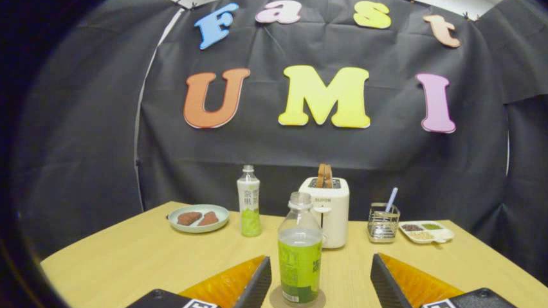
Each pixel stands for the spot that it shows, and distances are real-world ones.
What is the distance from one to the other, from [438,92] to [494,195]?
0.585 meters

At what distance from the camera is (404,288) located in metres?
0.071

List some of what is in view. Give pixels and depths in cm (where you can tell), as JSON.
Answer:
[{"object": "white toaster", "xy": [327, 210], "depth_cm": 43.6}, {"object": "green plate", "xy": [199, 218], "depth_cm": 62.1}, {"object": "divided white dish", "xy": [427, 231], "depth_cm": 41.7}, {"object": "clear bottle", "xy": [300, 251]}, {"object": "wooden table", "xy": [118, 263]}, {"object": "wire holder", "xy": [383, 223]}]

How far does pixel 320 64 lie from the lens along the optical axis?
2.469 feet

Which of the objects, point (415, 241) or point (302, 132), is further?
point (302, 132)

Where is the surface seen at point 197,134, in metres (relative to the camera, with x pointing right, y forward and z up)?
(-0.336, 0.850, 0.104)

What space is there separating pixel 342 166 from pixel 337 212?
11.54 inches

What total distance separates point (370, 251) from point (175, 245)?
0.491 metres

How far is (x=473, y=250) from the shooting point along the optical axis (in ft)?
0.885

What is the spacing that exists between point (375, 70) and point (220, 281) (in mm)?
871

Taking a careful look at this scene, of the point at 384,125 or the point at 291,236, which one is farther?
the point at 384,125

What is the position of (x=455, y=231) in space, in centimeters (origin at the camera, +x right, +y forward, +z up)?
(53.7, 40.1, -26.0)

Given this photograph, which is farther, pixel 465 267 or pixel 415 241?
pixel 415 241

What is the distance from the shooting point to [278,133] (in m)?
0.763

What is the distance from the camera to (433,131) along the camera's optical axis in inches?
23.72

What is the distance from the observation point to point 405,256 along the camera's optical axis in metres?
0.342

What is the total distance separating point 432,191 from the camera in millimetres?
594

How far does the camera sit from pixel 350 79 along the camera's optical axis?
71.5cm
